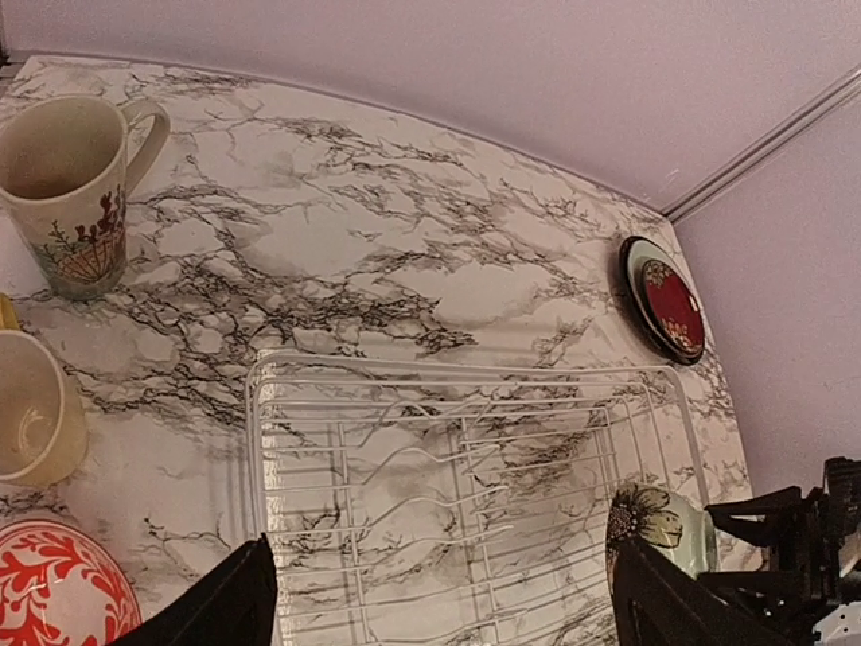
how far to strafe and how far to raise or lower to aim at the tall cream mug at pixel (67, 174)
Answer in mm.

Move the gripper 266 mm left and 91 mm up.

How far forward until the jaws are level with the tall cream mug at pixel (67, 174)? Answer in mm.

I'd say 197 mm.

